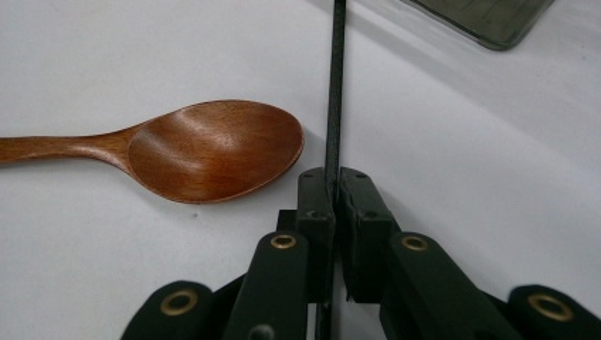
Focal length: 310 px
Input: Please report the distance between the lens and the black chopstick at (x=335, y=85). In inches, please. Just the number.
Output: 5.3
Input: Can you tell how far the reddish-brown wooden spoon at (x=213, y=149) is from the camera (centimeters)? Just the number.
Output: 11.6
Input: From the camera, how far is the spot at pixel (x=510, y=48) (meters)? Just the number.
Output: 0.139
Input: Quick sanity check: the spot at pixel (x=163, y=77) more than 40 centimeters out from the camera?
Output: Nope.
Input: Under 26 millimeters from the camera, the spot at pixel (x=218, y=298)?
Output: Nope.
